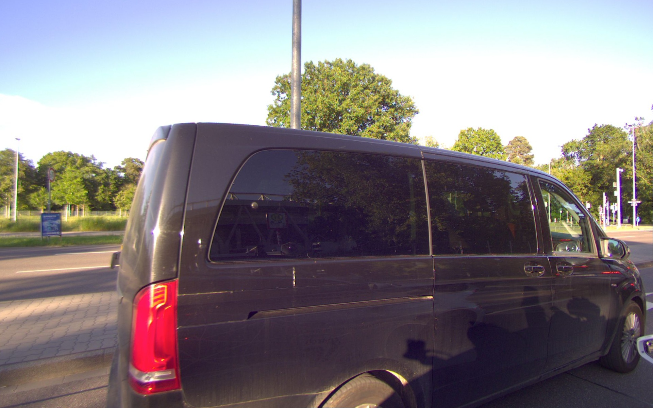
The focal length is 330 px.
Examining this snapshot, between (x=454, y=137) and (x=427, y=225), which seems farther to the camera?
(x=454, y=137)

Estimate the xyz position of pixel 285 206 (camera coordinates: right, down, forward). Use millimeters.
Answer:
(-193, -1, 1490)

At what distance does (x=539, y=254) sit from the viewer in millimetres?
2650

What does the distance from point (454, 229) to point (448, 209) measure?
0.13 m

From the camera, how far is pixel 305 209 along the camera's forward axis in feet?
4.93

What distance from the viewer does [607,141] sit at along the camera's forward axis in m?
66.3

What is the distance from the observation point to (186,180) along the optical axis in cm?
131

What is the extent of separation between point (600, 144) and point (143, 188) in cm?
8708

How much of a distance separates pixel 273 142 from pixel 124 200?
620mm

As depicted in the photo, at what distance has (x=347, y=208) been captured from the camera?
1.69m

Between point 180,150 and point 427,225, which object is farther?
point 427,225

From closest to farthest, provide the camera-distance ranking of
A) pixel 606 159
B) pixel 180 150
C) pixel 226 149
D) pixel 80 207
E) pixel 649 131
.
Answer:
pixel 80 207, pixel 180 150, pixel 226 149, pixel 649 131, pixel 606 159

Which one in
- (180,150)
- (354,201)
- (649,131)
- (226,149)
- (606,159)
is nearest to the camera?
(180,150)

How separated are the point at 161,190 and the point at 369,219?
957mm

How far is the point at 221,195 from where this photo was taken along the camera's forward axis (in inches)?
52.6

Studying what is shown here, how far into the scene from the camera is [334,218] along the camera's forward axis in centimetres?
161

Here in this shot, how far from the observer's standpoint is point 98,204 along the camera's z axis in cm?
112

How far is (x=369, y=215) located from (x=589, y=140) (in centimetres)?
9853

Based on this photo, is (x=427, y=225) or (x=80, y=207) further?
(x=427, y=225)

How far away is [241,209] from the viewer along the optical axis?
53.5 inches

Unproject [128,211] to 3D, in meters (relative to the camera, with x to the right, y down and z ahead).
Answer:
(-0.69, 0.02, 1.15)

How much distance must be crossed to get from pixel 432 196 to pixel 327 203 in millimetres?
665

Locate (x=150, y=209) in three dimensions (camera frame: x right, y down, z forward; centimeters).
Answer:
(-63, 1, 118)
